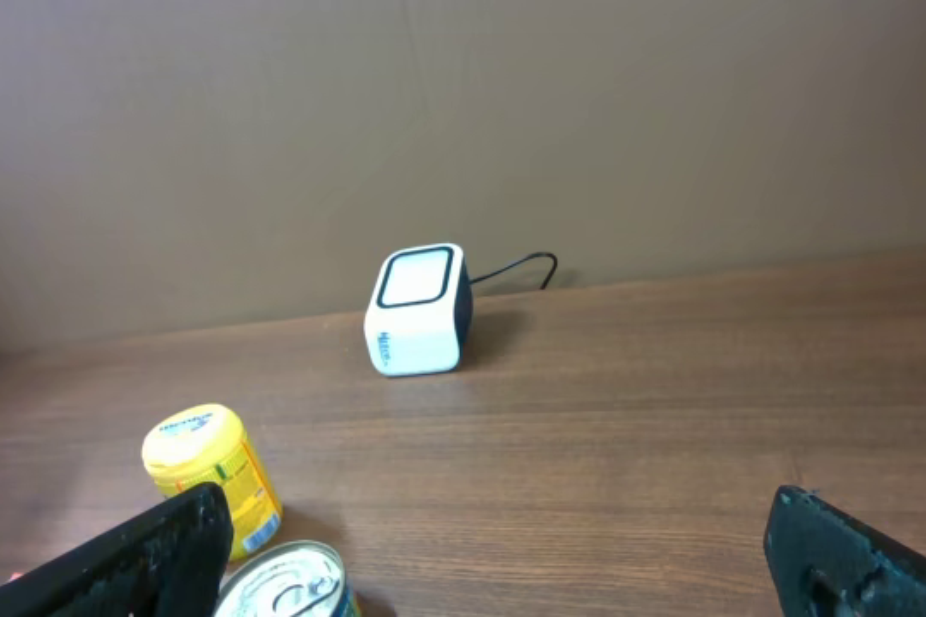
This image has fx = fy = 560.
If the aim is to nudge the yellow jar so it ends up further from the white barcode scanner, should the gripper contact the yellow jar on its left or right side from the camera's perspective?
=> right
Does reaching the white barcode scanner with the camera take a longer move than reaching the yellow jar?
=> yes
Which way should a wrist camera swing, left or right, to re-center its view from the yellow jar to the white barcode scanner?
=> right
